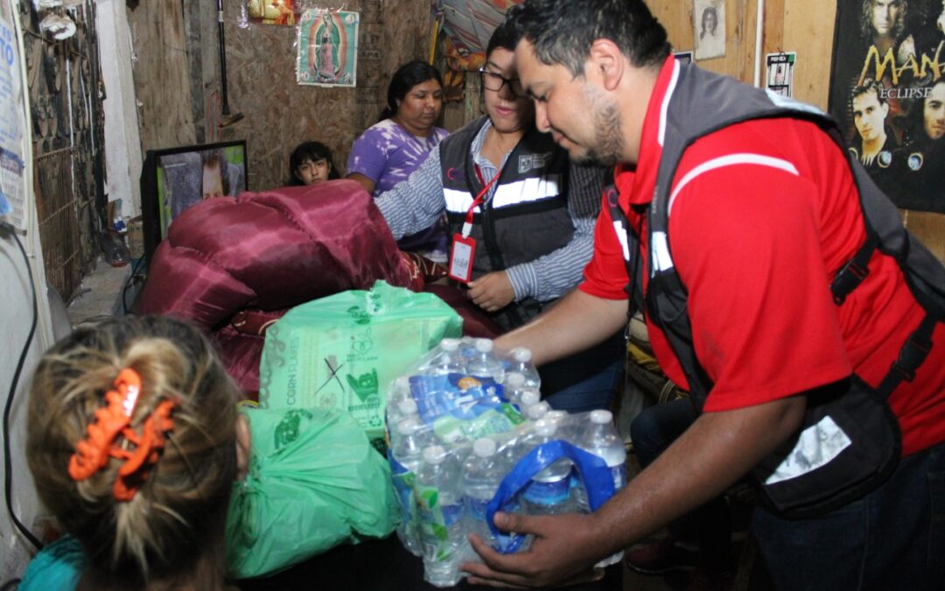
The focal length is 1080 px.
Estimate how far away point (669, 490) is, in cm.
130.1
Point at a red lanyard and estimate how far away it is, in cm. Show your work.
Position in the image: (477, 200)
Edge pixels: (463, 236), (500, 172)
Size in pixels = sqrt((500 - 463)^2 + (236 - 172)^2) = 74 px
Actual size ≈ 14.2 cm
Depth = focal length * actual size / size in pixels = 1080 * 14.2 / 74 = 207.2 cm
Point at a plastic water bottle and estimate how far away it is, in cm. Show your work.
Position in the image: (606, 452)
Edge pixels: (601, 411), (612, 564)
Size in pixels = sqrt((612 - 601)^2 + (564 - 411)^2) = 153 px
Actual size ≈ 20.0 cm
Depth = focal length * actual size / size in pixels = 1080 * 20.0 / 153 = 141.2 cm
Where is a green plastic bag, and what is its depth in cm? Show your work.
Position in the image: (350, 349)
Edge pixels: (259, 390), (451, 309)
Size in pixels = sqrt((451 - 259)^2 + (390 - 309)^2) = 208 px
Actual size ≈ 33.3 cm
Depth = focal length * actual size / size in pixels = 1080 * 33.3 / 208 = 172.9 cm
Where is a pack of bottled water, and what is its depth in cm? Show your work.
Position in the image: (488, 453)
Edge pixels: (388, 453), (625, 455)
Size in pixels = sqrt((625 - 388)^2 + (455 - 453)^2) = 237 px
Actual size ≈ 31.0 cm
Depth = focal length * actual size / size in pixels = 1080 * 31.0 / 237 = 141.3 cm
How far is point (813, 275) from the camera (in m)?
1.23
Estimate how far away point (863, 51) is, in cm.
209.1
